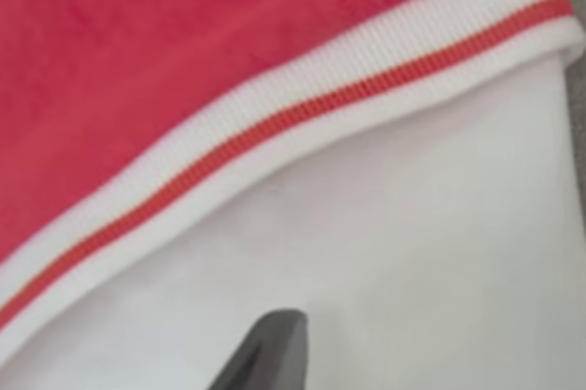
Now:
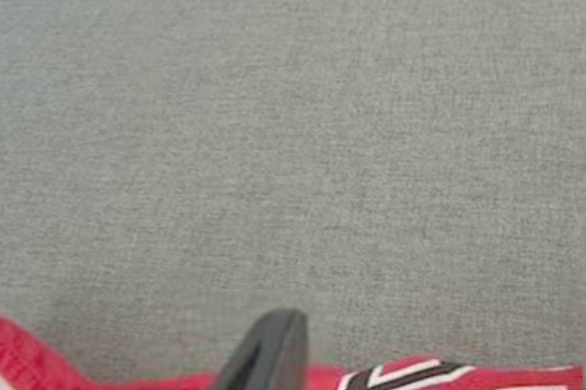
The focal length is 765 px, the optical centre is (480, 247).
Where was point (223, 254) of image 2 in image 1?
out of view
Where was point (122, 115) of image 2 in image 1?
out of view
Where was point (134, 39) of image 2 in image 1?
out of view
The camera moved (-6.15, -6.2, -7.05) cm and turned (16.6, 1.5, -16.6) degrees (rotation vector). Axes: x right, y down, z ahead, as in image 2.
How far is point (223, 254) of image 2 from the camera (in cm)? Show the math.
Same point in image 1: out of view, so can't triangulate
Depth by eye ~ 25.5 cm
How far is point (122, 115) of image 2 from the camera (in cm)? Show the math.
Same point in image 1: out of view, so can't triangulate
Depth by eye ~ 29.6 cm
